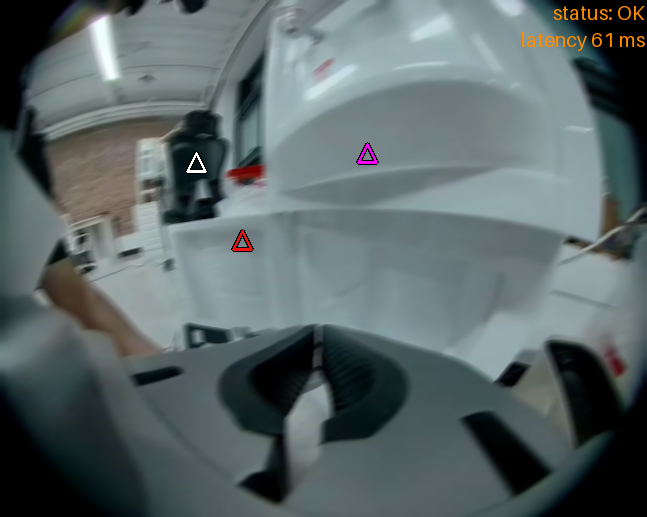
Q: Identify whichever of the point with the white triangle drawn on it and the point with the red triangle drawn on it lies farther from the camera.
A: the point with the white triangle drawn on it
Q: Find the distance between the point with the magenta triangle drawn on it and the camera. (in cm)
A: around 7.6 cm
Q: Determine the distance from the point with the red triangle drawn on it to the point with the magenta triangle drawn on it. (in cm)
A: around 24.1 cm
